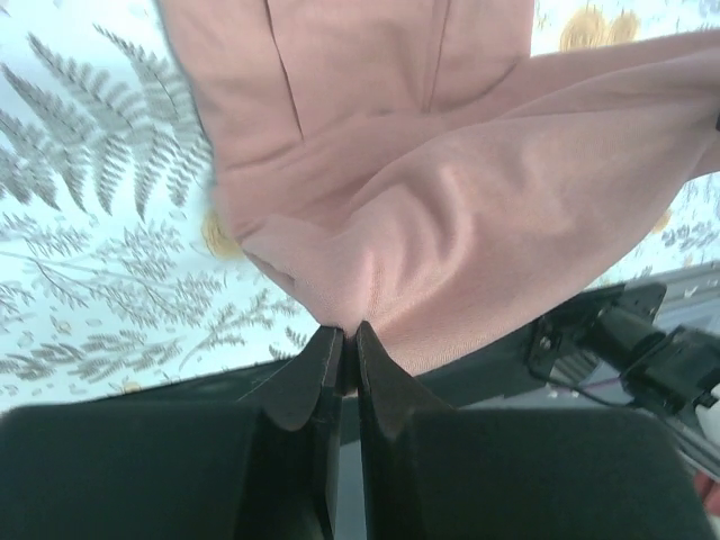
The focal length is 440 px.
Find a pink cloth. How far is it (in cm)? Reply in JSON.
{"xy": [433, 182], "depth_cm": 17.0}
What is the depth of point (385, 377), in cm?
9.2
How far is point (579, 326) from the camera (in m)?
0.489
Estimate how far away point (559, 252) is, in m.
0.177
